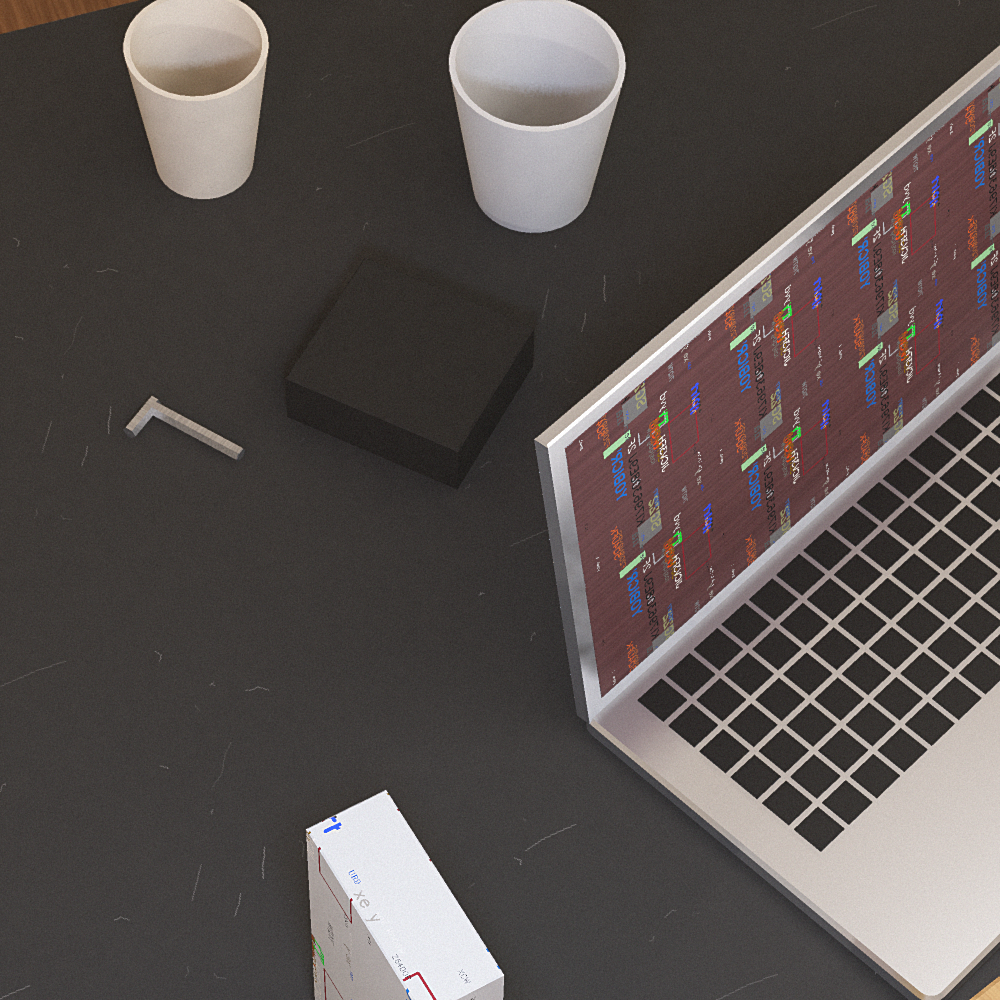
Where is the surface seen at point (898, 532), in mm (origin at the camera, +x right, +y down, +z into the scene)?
(187, 15, 1765)

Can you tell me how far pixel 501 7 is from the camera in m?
1.833

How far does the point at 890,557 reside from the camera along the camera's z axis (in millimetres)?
1757

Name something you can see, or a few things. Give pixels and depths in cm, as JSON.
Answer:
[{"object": "cup", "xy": [535, 88], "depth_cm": 187.8}]

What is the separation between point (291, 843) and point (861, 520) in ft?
1.023

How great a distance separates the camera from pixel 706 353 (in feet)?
5.317

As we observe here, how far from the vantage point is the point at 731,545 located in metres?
1.722

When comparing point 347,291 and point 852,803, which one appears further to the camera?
point 347,291

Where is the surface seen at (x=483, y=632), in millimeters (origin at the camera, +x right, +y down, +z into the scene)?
(-8, 61, 1745)

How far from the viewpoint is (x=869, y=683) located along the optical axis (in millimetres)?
1719

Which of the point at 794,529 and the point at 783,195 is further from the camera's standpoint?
the point at 783,195

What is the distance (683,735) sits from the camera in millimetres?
1702

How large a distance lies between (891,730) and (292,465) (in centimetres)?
31.4

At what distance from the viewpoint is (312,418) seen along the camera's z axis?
70.86 inches

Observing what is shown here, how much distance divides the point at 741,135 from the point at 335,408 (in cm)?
27.8

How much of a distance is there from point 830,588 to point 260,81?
372 millimetres

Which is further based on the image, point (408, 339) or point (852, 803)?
point (408, 339)

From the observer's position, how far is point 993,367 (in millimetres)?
1820
